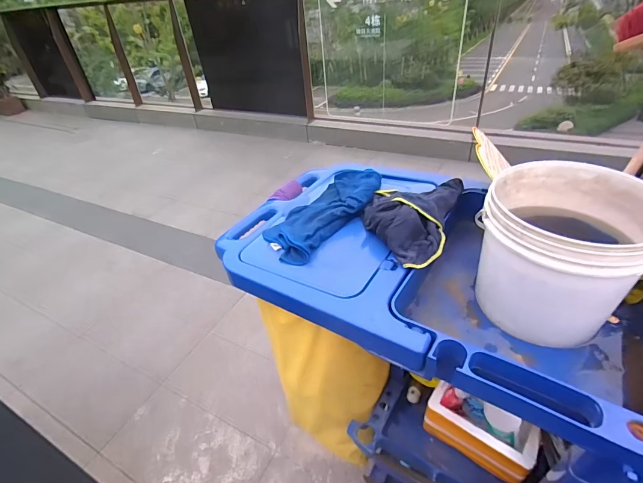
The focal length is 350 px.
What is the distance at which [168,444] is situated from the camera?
130.3cm

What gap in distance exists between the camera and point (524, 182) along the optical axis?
562 mm

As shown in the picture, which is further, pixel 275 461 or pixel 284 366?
pixel 275 461

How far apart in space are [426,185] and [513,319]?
342 millimetres

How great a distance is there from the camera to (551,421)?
15.27 inches

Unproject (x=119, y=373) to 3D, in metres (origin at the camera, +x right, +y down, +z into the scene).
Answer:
(-0.870, 0.568, 1.515)

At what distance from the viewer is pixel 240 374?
147.6 centimetres

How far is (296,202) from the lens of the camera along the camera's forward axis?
789 mm

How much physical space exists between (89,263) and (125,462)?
1333 millimetres

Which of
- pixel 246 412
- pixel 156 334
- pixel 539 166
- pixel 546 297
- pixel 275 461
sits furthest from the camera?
pixel 156 334

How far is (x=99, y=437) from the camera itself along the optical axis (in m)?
1.34

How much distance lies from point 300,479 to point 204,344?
0.73 meters

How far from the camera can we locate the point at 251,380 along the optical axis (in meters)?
1.44

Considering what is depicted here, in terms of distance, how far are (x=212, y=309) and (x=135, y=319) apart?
1.459 ft

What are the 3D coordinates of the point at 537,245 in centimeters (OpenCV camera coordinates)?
(26.4, 0.5, 42.9)

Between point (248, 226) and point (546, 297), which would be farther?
point (248, 226)

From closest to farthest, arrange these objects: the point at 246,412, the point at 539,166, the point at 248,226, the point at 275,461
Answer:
the point at 539,166
the point at 248,226
the point at 275,461
the point at 246,412

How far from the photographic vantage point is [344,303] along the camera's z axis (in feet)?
1.73

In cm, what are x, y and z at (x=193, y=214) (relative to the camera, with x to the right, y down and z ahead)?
(-99.1, -20.7, 271.4)

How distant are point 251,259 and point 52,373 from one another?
1464 millimetres

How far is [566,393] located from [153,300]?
2.03 m

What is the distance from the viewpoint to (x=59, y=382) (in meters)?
1.48

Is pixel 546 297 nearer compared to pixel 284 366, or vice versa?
pixel 546 297
